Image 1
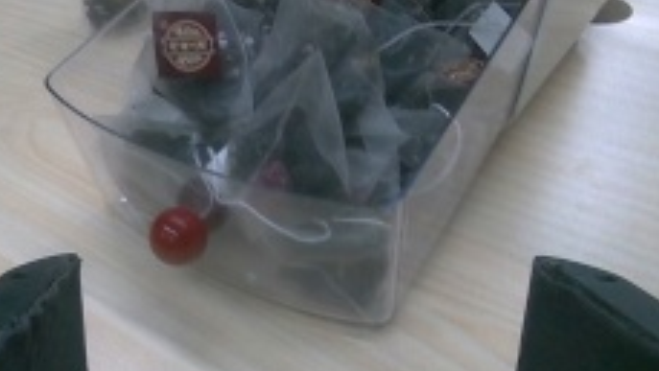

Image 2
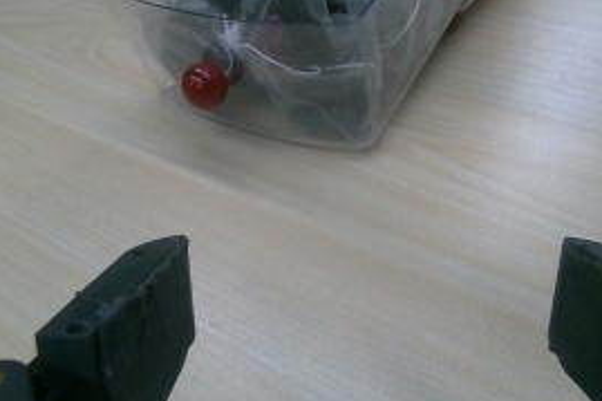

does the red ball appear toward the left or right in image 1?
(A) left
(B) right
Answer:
(A) left
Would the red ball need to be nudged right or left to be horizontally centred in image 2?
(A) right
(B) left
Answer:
(A) right
